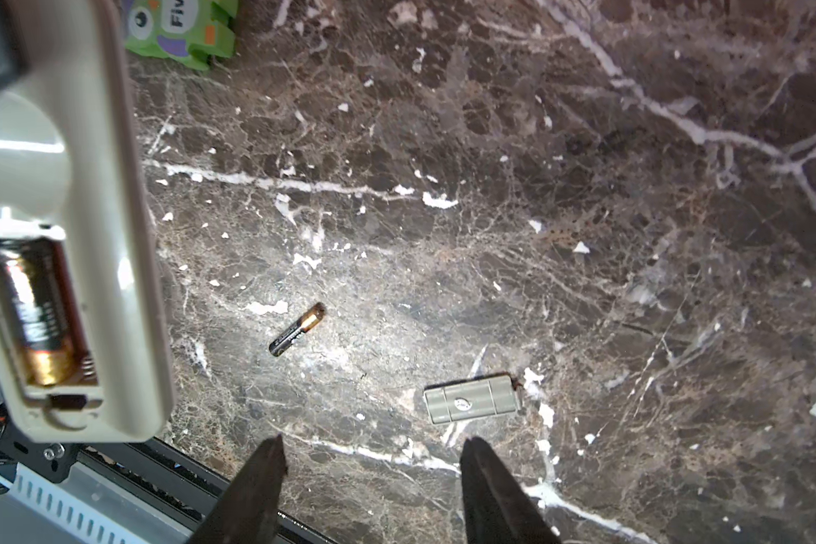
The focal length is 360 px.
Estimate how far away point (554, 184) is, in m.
0.204
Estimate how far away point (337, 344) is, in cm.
24.4
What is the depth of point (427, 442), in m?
0.242
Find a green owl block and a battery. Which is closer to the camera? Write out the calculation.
Green owl block: pixel (179, 3), depth ≈ 21.1 cm
Battery: pixel (31, 263), depth ≈ 9.5 cm
Comparison: 9.5 < 21.1
Closer to the camera: battery
